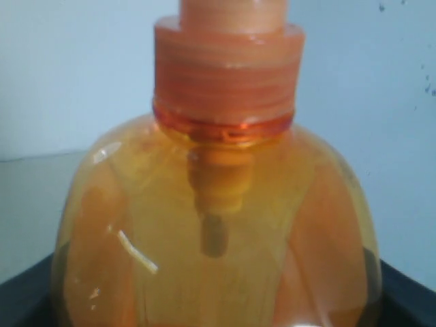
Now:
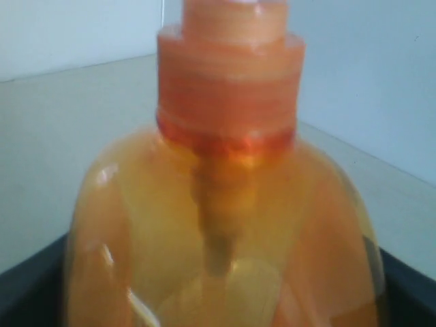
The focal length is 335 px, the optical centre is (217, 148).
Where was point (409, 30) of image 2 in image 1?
[371, 165]
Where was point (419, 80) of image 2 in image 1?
[380, 208]
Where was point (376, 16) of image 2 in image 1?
[344, 148]
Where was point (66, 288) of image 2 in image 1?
on the gripper
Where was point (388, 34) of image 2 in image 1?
[354, 164]
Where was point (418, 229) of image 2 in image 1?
out of view
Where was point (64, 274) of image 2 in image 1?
on the gripper
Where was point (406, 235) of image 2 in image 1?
out of view
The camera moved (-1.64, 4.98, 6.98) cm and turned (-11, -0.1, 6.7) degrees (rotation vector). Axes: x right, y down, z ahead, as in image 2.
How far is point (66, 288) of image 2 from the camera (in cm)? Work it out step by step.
In image 1: it moves with the camera, so can't triangulate
Estimated depth: about 7.4 cm
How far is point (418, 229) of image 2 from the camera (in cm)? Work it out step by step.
In image 1: out of view, so can't triangulate
Estimated depth: about 39.5 cm
